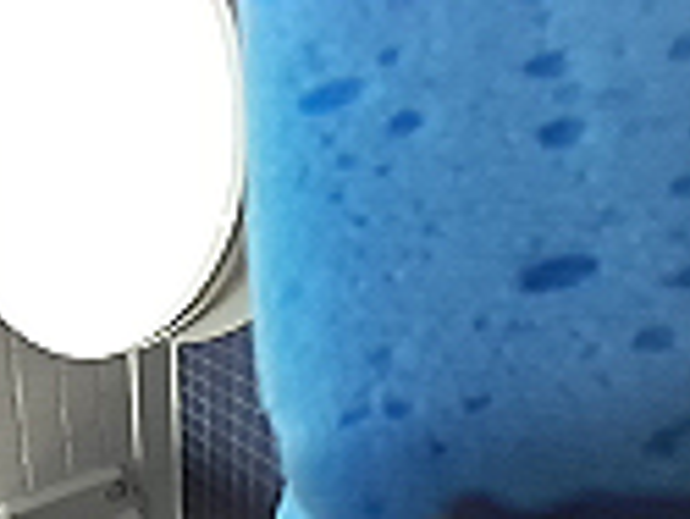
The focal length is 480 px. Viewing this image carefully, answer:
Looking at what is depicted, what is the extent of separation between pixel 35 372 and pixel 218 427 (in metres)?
0.40

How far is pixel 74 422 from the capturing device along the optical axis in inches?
39.01

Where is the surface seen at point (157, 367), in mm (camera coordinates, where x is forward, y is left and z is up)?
(1121, 447, -257)

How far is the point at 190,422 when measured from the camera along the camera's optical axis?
1.16m

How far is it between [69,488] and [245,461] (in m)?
0.38

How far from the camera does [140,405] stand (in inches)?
43.69

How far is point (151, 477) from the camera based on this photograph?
1173mm

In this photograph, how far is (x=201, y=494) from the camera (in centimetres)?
118.2

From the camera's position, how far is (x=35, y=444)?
93.7 cm

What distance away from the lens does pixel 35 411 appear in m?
0.92

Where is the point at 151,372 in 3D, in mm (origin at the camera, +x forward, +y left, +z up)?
(1113, 458, -268)

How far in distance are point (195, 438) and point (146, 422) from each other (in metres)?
0.13

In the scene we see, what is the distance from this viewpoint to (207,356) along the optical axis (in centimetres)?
106.4

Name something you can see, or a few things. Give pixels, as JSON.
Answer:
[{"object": "sponge", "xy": [516, 251]}, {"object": "lid", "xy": [69, 168]}]

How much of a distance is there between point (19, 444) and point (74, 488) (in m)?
0.17
